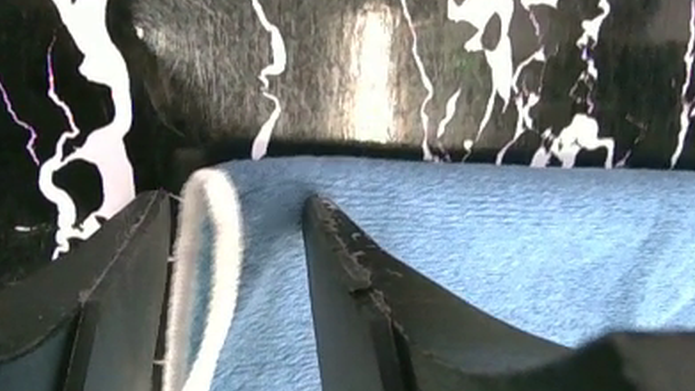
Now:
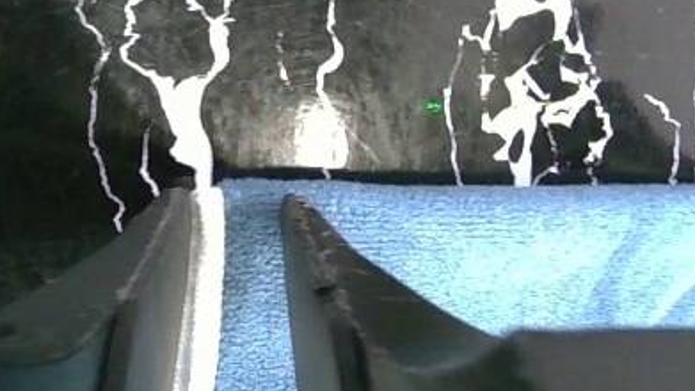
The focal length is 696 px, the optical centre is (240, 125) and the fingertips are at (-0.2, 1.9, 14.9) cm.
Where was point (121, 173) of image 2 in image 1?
[27, 97]
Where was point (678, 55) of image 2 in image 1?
out of view
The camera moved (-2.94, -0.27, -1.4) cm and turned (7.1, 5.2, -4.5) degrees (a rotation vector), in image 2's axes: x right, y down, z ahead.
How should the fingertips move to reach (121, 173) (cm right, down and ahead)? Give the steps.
Match in image 1: (27, 97)
Lens distortion: small
With the camera's turn undone = (27, 97) rotated by (-7.1, -5.2, 4.5) degrees = (-45, 164)
Shift in x = -45 - 121 = -166 px
Pixels from centre = -45 - 240 = -285 px
Depth = (focal length · move right - pixels from centre · move ahead) / shift = (696 · (-2.94) - (-285) · (-1.4)) / (-166) = (-2046.24 - 399) / (-166) = -2445.24 / (-166) = 14.7 cm
Right of the camera = (x - centre x) · depth / focal length = (121 - 240) · 14.7 / 696 = -2.5 cm
Down from the camera = (y - centre y) · depth / focal length = (173 - 125) · 14.7 / 696 = 1.0 cm
From the fingertips = (right, down, depth) - fingertips = (-2.5, 1.0, 14.7) - (-0.2, 1.9, 14.9) = (-2.3, -0.9, -0.2) cm
Between the fingers? maybe
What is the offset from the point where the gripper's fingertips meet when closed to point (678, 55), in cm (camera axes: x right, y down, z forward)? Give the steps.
Match in image 1: out of view, so can't triangulate
Estimated depth ≈ 21.5 cm
Right of the camera ≈ 13.7 cm
Down from the camera ≈ -2.2 cm
From the fingertips = (right, down, depth) - fingertips = (13.7, -2.2, 21.5) - (-0.2, 1.9, 14.9) = (13.9, -4.1, 6.6) cm
Between the fingers? no
